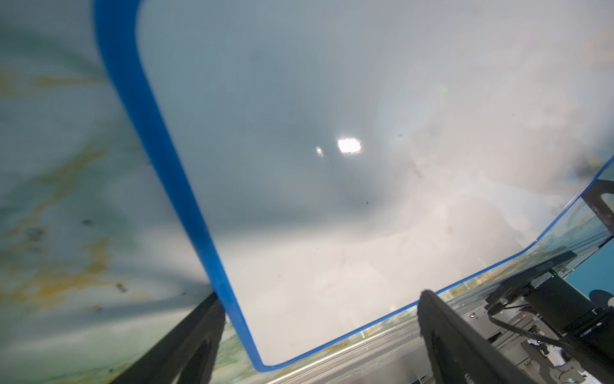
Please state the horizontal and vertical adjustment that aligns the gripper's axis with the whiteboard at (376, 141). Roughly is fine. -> Move the gripper 2 centimetres to the right and 6 centimetres up.
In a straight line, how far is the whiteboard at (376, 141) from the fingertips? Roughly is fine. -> 7 centimetres, roughly.
